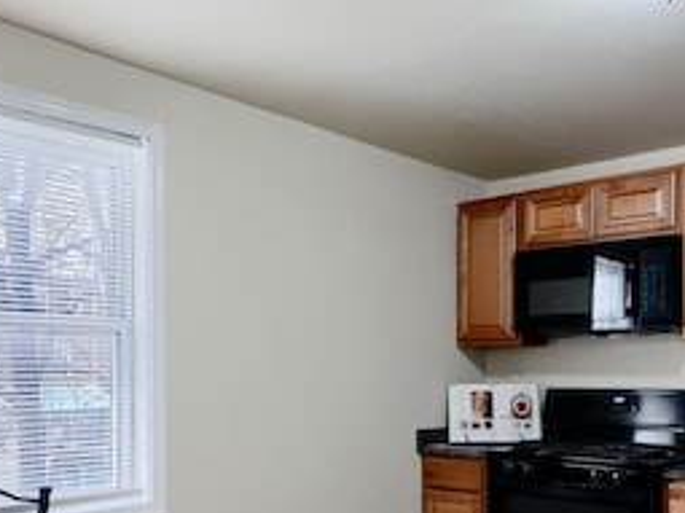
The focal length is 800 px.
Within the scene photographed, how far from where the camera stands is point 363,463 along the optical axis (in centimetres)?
366

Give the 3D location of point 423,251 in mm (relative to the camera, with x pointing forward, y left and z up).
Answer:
(4153, -403, 7)

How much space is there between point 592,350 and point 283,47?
92.6 inches

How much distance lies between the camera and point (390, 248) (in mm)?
3956

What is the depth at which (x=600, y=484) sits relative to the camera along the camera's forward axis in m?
3.29

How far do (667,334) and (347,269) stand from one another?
1.57 meters

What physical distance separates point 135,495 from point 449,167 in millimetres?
2442

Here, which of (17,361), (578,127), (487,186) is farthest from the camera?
(487,186)

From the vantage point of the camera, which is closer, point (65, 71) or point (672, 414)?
point (65, 71)

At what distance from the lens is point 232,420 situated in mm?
3082

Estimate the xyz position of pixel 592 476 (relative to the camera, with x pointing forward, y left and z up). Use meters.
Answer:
(3.33, -1.05, -0.94)

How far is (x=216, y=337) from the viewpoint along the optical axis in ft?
10.0

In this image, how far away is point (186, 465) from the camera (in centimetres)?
288

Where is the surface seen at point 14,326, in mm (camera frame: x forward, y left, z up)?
(2500, 1058, -230)

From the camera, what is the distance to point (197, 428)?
9.66 feet

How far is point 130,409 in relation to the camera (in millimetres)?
2783

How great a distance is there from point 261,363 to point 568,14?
167 cm

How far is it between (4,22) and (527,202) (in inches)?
101

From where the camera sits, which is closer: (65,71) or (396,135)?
(65,71)

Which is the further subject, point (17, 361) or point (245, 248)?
point (245, 248)

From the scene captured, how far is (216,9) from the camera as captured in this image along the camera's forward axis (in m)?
2.48

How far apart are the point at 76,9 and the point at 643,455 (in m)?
2.85

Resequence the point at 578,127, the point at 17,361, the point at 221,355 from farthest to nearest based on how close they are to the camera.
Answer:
the point at 578,127
the point at 221,355
the point at 17,361
